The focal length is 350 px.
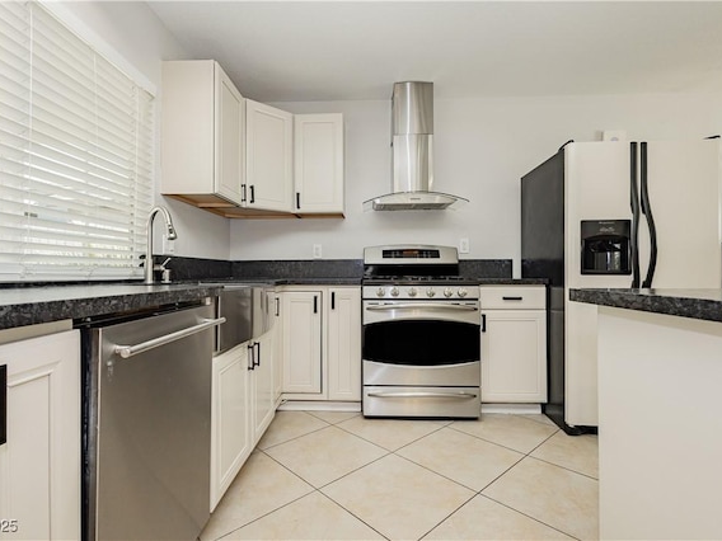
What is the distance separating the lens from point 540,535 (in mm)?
1291

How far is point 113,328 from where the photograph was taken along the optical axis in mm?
758

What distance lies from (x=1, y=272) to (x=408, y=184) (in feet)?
7.54

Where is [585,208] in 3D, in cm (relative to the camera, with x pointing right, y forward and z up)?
(132, 210, 36)

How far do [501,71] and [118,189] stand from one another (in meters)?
2.59

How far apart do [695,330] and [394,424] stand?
186 centimetres

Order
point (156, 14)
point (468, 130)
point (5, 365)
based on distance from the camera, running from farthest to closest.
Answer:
point (468, 130) > point (156, 14) > point (5, 365)

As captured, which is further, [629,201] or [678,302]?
[629,201]

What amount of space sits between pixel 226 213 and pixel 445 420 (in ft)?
7.30

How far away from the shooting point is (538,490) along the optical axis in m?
1.56

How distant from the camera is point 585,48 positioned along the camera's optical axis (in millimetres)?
2307

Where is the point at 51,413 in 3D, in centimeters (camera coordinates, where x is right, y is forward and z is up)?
(-58, 64, -27)

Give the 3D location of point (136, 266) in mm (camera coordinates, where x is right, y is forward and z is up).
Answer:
(-1158, 1783, 23)

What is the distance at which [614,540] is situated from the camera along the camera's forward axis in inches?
32.3

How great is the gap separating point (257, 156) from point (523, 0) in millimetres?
1806

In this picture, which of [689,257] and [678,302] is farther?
[689,257]

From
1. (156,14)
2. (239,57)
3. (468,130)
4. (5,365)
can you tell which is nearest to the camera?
(5,365)

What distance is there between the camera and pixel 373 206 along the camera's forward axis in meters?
2.89

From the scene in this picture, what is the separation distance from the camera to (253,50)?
2266mm

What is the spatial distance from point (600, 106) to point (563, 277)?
68.0 inches

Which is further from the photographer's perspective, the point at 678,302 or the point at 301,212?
the point at 301,212

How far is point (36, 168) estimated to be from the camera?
1223mm

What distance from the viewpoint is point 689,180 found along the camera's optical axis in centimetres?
209
